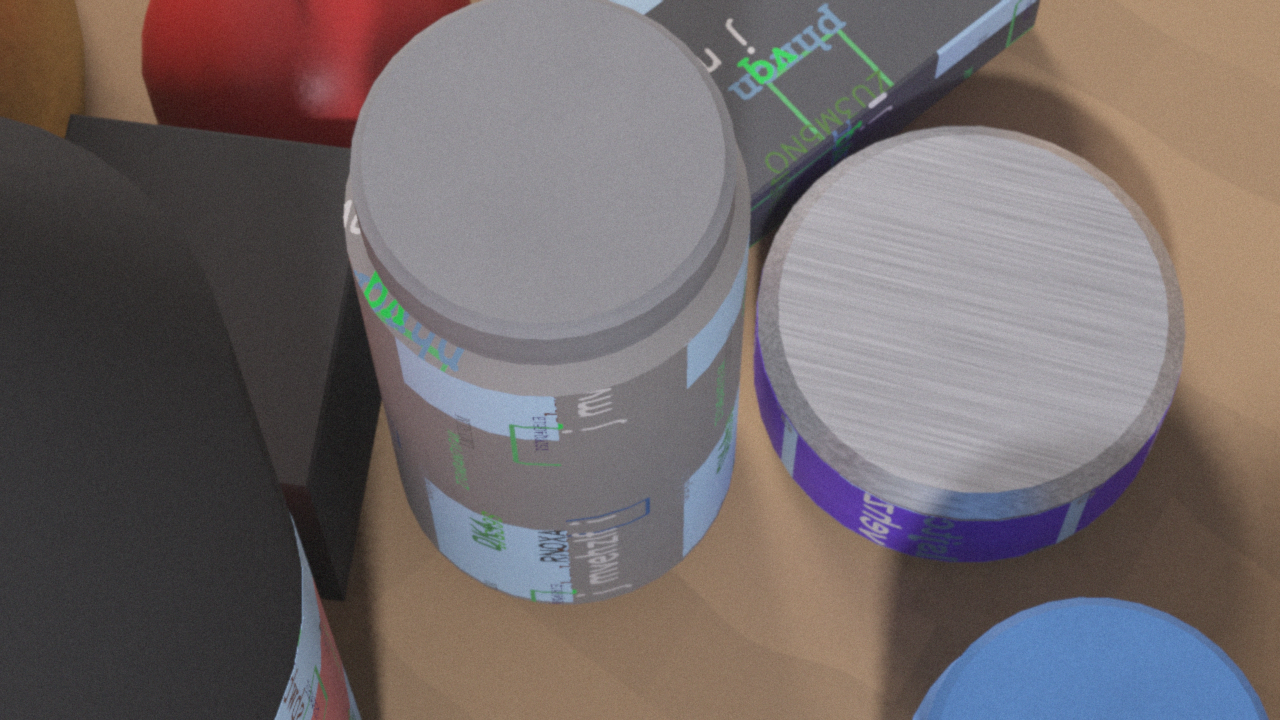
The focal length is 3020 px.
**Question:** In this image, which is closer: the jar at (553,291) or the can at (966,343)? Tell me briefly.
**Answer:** The jar, I think.

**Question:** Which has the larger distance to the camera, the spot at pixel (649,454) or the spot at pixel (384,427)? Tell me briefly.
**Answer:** The spot at pixel (384,427) is the more distant one.

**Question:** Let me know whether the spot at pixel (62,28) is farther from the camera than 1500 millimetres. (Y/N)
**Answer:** N

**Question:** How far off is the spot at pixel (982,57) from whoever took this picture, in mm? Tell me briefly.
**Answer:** 650 millimetres or so.

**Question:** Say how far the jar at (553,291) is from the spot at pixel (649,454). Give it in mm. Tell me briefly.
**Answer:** roughly 62 millimetres

